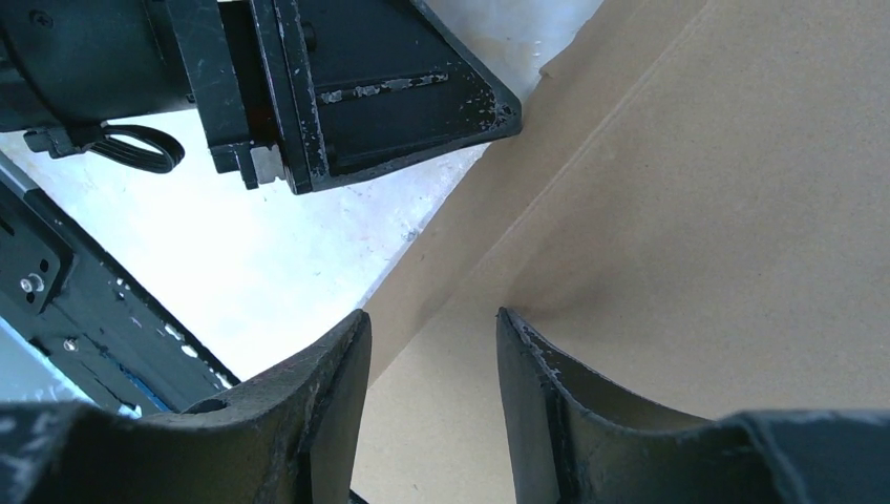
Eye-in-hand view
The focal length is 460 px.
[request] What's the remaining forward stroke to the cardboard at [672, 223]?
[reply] 0.007 m.
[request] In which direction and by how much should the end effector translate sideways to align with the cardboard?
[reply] Probably 0.067 m to the right.
